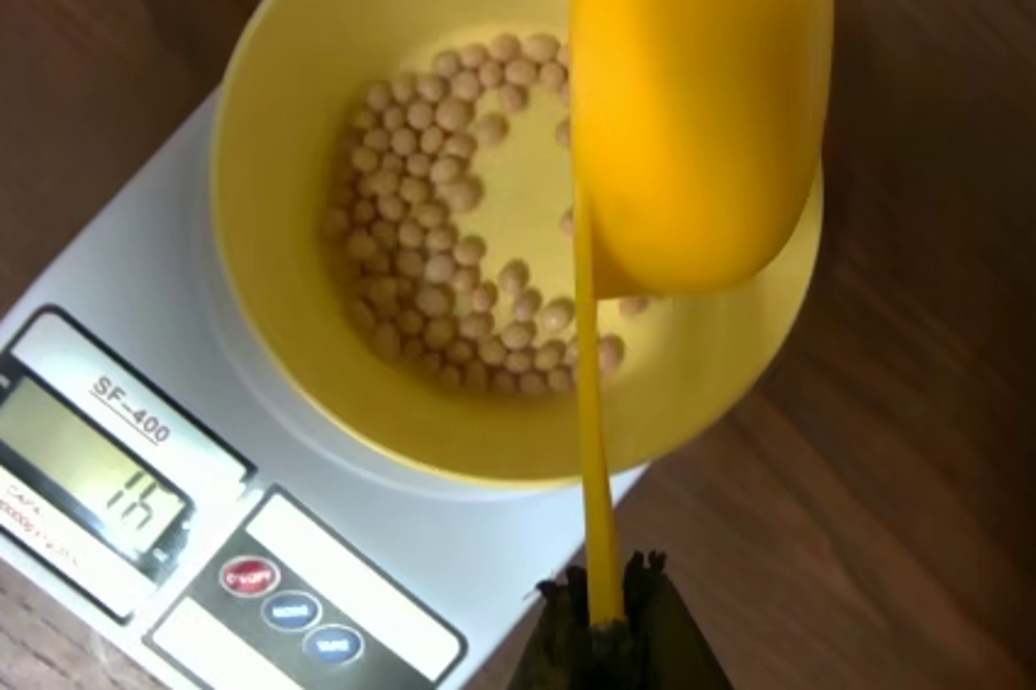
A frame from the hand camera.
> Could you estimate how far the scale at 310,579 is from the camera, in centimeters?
About 20.7 cm.
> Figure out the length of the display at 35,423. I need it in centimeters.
About 5.1 cm.
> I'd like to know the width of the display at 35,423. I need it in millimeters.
About 17 mm.
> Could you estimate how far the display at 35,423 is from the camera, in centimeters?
About 20.0 cm.
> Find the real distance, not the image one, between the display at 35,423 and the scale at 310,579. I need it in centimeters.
About 8.0 cm.
